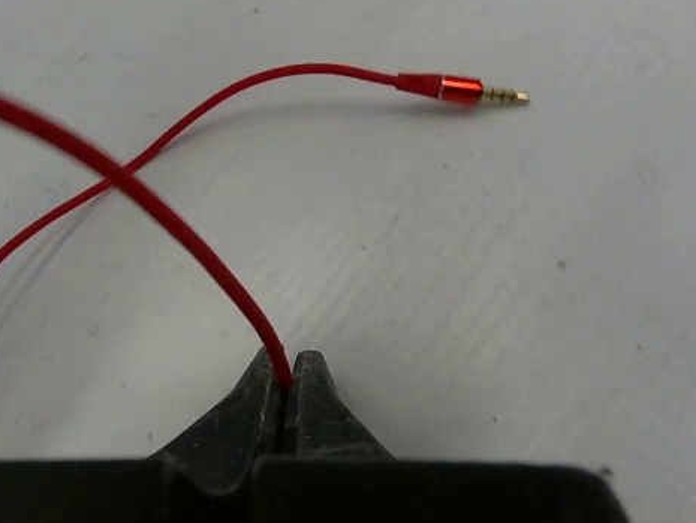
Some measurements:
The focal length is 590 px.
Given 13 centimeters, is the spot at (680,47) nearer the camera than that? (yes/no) No.
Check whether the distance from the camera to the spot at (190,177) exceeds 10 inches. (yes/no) No.
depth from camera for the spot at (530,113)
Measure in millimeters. About 173 millimeters from the camera.
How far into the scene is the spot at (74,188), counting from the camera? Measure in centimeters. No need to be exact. Looks like 19 centimeters.
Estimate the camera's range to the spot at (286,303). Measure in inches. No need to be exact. Roughly 6 inches.
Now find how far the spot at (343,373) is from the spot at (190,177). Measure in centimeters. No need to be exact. Looks like 8 centimeters.
